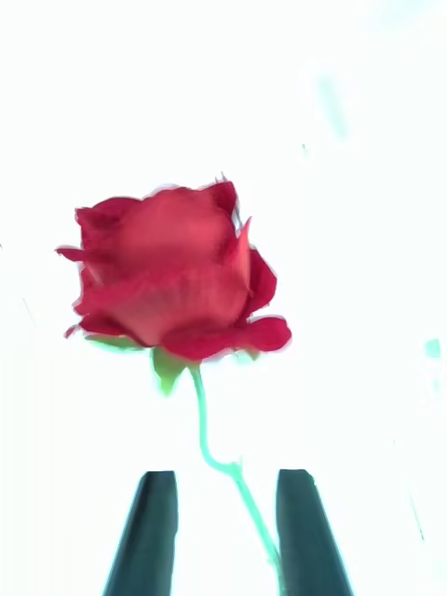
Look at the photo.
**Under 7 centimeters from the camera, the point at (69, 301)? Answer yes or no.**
No

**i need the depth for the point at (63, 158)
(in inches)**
6.7 inches

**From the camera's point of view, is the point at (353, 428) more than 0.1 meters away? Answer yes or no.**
Yes

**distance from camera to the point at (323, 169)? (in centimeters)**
19.6 centimeters

